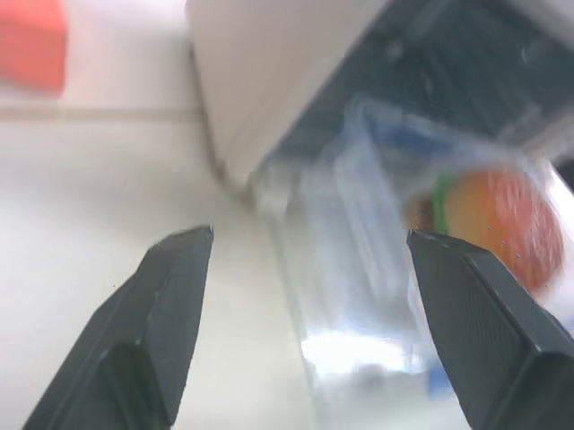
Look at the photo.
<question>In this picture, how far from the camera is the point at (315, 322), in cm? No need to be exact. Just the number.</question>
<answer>21</answer>
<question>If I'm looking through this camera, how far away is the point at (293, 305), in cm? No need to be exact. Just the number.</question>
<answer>21</answer>
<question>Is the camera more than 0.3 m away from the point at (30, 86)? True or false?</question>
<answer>False.</answer>
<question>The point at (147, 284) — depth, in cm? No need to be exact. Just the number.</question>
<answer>7</answer>
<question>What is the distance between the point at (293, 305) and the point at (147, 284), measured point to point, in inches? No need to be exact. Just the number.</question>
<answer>6</answer>
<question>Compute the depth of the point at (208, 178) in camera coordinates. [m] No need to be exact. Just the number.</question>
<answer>0.22</answer>
